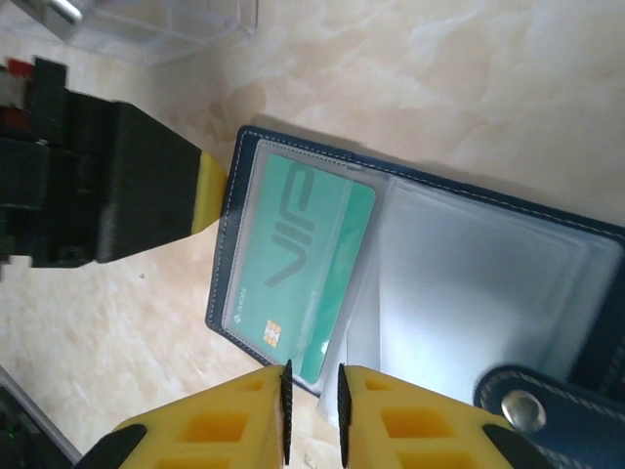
> From the camera, which is not to the right of the other, the wallet or the teal credit card @ (311, 215)?
the teal credit card
> In a horizontally flipped copy of this photo, which side would the wallet be on compared with the teal credit card @ (311, 215), right or left?
left
